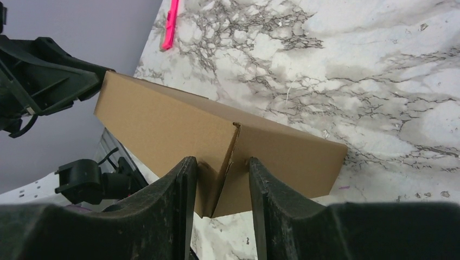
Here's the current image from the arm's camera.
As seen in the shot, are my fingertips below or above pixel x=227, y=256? The fingertips appear above pixel x=227, y=256 in the shot.
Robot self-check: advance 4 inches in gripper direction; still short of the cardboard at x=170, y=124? no
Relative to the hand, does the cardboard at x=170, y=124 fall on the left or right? The answer is left.
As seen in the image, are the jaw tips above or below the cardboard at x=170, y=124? In the image, the jaw tips are below the cardboard at x=170, y=124.
